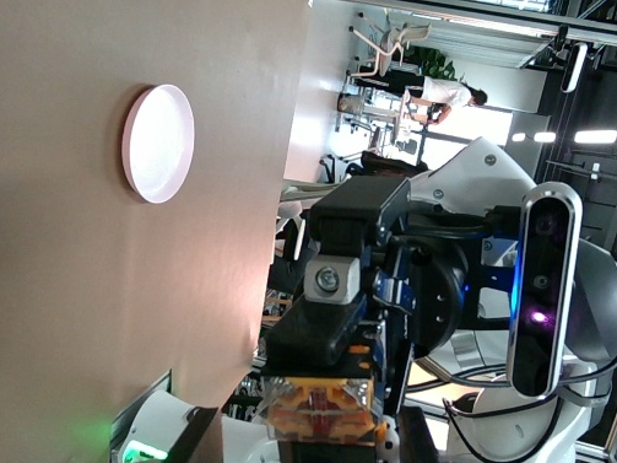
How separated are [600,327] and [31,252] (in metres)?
0.597

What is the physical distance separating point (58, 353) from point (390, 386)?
1.922ft

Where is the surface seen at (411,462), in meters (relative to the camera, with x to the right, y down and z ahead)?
(0.027, 0.060, 0.120)

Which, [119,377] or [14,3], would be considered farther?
[119,377]

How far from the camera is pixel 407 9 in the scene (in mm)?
1423

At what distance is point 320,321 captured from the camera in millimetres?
183

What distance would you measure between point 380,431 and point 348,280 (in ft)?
0.202

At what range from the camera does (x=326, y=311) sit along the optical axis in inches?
7.52

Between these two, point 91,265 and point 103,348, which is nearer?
point 91,265

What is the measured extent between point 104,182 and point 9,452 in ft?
1.187

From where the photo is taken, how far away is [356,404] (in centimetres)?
15.9

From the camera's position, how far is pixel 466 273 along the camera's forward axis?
24.2cm

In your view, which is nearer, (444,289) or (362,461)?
(362,461)

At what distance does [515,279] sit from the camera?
228 mm

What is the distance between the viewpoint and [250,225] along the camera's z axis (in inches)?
51.39

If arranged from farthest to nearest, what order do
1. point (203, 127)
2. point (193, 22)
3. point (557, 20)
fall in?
point (557, 20)
point (203, 127)
point (193, 22)

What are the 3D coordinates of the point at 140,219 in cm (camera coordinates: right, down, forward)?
(-26.8, -1.9, 78.1)

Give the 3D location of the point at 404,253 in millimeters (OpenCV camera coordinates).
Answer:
(52, 12, 254)

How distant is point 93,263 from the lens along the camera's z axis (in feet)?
2.262

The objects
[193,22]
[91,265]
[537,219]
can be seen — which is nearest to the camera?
[537,219]

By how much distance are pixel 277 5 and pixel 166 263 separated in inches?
27.11

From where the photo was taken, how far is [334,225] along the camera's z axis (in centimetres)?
22.5

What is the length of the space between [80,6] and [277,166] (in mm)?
879
